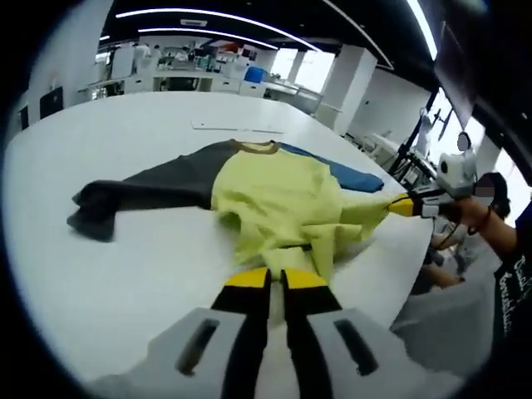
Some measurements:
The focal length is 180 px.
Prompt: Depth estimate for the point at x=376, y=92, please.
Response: ~382 centimetres

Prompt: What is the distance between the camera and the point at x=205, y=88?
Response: ~204 centimetres

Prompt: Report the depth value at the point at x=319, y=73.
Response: ~460 centimetres

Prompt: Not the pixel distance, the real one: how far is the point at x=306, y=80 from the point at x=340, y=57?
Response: ~186 centimetres

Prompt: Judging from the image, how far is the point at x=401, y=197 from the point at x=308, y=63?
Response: ~660 centimetres

